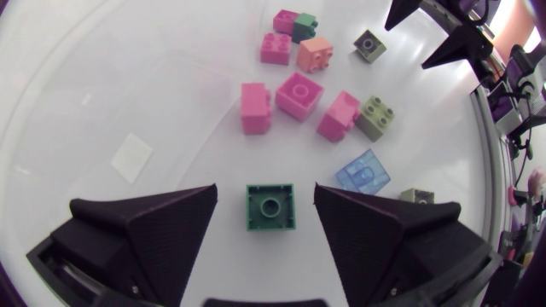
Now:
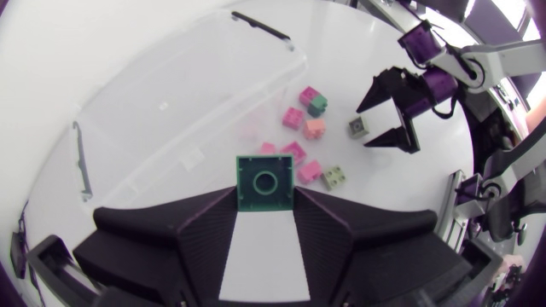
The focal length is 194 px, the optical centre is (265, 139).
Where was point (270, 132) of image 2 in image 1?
[247, 76]
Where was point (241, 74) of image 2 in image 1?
[183, 25]
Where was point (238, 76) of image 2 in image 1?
[179, 27]
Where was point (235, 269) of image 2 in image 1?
out of view
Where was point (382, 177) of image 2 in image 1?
[422, 106]
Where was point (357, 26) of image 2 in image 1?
out of view
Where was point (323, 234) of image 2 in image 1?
on the gripper
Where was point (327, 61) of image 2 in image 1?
out of view
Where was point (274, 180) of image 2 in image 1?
moved
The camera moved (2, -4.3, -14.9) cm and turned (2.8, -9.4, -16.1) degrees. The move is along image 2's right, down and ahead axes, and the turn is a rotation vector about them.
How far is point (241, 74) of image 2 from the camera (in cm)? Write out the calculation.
Match in image 1: (183, 25)
Lens distortion: too large to triangulate
Depth ≈ 41.5 cm
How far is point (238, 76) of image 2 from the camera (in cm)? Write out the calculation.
Match in image 1: (179, 27)
Lens distortion: too large to triangulate
Depth ≈ 41.2 cm
